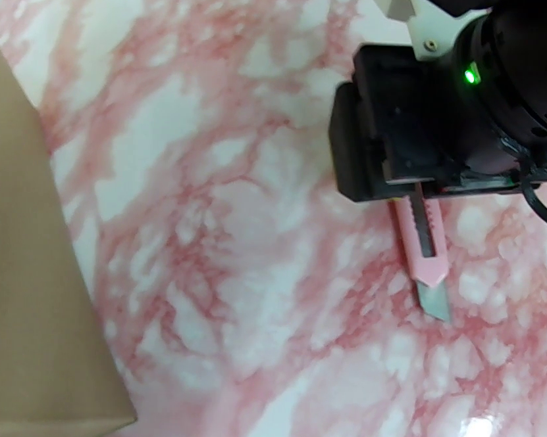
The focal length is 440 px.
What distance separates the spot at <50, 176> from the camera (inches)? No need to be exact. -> 10 inches
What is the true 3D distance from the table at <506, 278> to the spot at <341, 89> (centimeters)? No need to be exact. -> 15 centimeters
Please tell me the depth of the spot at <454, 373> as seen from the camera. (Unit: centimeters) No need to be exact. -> 22 centimeters
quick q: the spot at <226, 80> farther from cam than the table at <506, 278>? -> yes
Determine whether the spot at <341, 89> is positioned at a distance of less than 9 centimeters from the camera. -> no
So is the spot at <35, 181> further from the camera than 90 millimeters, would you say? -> yes
